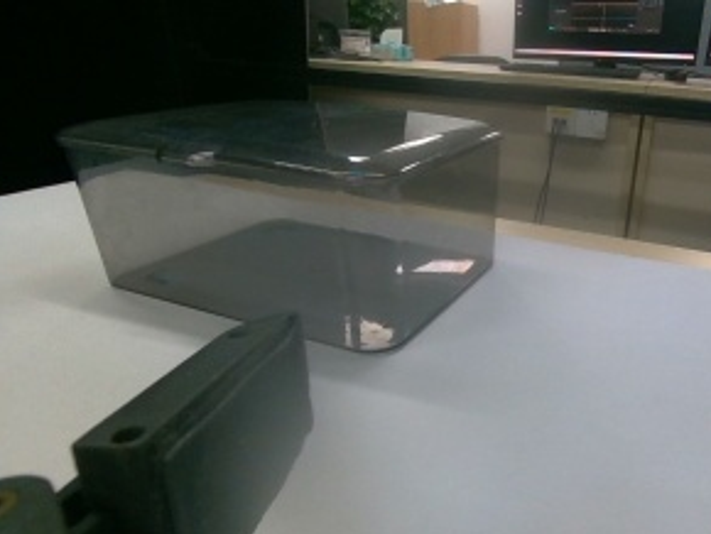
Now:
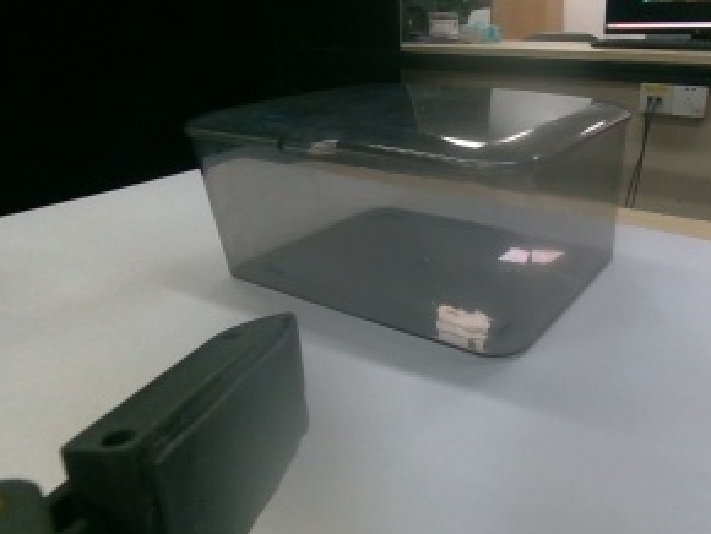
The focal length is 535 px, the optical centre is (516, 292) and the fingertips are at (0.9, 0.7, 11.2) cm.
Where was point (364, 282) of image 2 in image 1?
[247, 288]
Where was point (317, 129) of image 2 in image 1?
[196, 142]
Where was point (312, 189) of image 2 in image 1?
[195, 200]
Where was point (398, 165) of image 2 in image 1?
[274, 176]
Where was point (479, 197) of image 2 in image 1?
[348, 206]
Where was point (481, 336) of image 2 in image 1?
[358, 334]
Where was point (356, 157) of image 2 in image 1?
[238, 170]
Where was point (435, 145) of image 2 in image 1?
[309, 158]
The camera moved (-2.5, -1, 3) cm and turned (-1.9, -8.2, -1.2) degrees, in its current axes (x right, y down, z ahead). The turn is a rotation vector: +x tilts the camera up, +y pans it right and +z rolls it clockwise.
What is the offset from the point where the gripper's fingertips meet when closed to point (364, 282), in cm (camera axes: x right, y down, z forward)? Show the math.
Same point in image 1: (247, 288)
Lens distortion: small
With the camera's turn undone = (247, 288) rotated by (1.9, 8.2, 1.2) degrees = (337, 266)
Shift in x = 337 - 364 = -27 px
Pixels from centre = 337 - 516 = -179 px
Depth = (focal length * move right - pixels from centre * move ahead) / shift = (535 * (-2.5) - (-179) * 3) / (-27) = (-1337.5 - (-537)) / (-27) = -800.5 / (-27) = 29.6 cm
Right of the camera = (x - centre x) * depth / focal length = (364 - 516) * 29.6 / 535 = -8.4 cm
Down from the camera = (y - centre y) * depth / focal length = (282 - 292) * 29.6 / 535 = -0.6 cm
From the fingertips = (right, down, depth) - fingertips = (-8.4, -0.6, 29.6) - (0.9, 0.7, 11.2) = (-9.3, -1.3, 18.4) cm
Between the fingers? no
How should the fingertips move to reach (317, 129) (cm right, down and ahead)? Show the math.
Same point in image 1: (196, 142)
Lens distortion: small, but the shift is too small to rely on once the turn is undone
Depth by eye ≈ 27.1 cm
Right of the camera = (x - centre x) * depth / focal length = (317 - 516) * 27.1 / 535 = -10.1 cm
Down from the camera = (y - centre y) * depth / focal length = (129 - 292) * 27.1 / 535 = -8.3 cm
From the fingertips = (right, down, depth) - fingertips = (-10.1, -8.3, 27.1) - (0.9, 0.7, 11.2) = (-11.0, -9.0, 15.9) cm
Between the fingers? no
